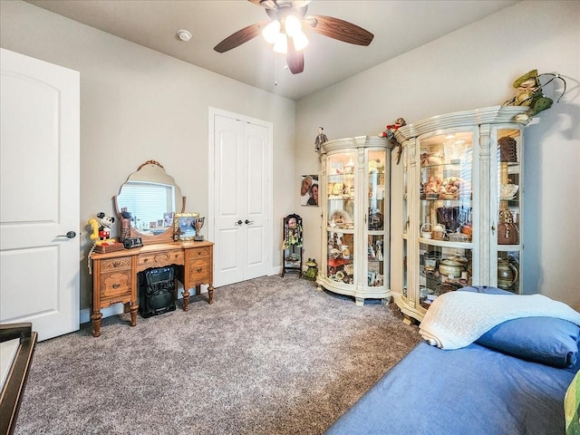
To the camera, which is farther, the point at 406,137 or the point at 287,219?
the point at 287,219

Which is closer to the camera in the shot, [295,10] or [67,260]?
[295,10]

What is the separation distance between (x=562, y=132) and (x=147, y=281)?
394 cm

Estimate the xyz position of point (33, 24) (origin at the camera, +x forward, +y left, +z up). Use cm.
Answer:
(235, 230, 173)

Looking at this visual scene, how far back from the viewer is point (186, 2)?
2.25m

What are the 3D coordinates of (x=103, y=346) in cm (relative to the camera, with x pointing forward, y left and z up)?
(218, 156, -108)

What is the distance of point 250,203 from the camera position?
13.1 ft

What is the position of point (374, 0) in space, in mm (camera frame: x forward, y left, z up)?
(2215, -720, 1844)

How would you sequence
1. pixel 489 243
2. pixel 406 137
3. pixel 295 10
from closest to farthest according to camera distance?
pixel 295 10 → pixel 489 243 → pixel 406 137

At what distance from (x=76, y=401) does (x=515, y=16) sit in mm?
4396

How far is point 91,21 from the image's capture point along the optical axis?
2.53 m

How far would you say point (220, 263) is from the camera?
3686 mm

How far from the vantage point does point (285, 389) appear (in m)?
1.69

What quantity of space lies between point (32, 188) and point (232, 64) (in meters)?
2.49

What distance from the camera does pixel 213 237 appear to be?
11.8 ft

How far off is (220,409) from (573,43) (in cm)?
362

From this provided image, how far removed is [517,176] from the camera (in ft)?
7.18

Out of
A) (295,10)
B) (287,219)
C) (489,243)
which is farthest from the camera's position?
(287,219)

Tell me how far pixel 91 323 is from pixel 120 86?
8.15ft

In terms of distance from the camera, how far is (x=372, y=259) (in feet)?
10.4

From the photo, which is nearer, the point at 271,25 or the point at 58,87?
the point at 271,25

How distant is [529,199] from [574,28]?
1331 mm

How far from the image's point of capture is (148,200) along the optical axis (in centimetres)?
303
